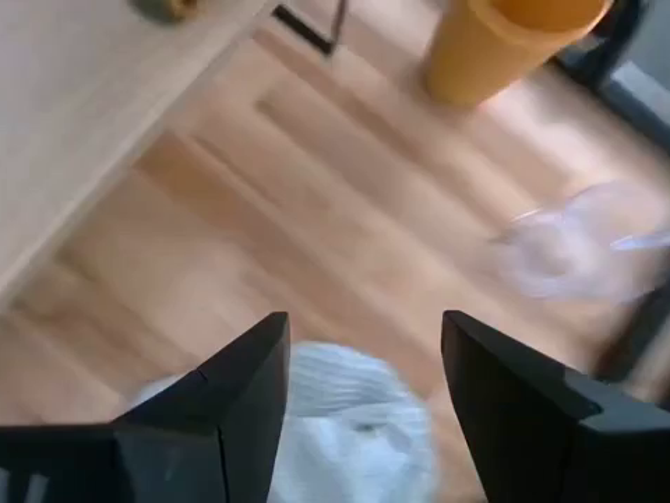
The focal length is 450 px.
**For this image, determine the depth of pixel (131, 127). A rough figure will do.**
0.20 m.

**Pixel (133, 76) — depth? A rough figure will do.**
0.20 m.

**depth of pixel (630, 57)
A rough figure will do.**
0.36 m.

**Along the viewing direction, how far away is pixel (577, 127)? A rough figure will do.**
0.36 m.

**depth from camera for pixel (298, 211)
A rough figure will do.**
0.34 m.

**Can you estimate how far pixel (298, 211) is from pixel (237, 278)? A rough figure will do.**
0.07 m.

